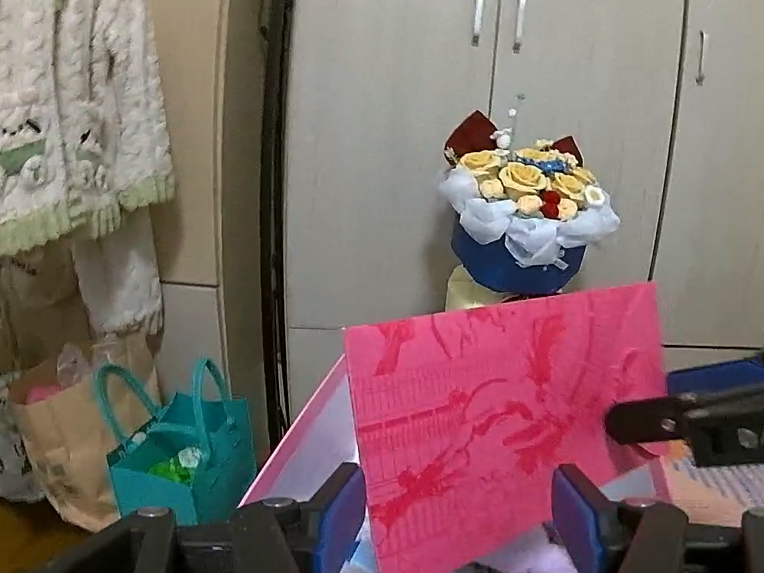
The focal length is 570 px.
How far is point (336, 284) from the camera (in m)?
1.032
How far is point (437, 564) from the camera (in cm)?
18.4
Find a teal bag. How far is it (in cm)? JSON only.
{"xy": [181, 453], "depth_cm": 94.4}
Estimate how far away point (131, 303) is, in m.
1.026
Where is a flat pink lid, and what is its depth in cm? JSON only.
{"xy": [502, 407], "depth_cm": 19.7}
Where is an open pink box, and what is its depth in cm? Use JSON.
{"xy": [288, 441], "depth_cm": 28.5}
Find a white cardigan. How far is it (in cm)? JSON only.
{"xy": [28, 101], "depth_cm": 59.2}
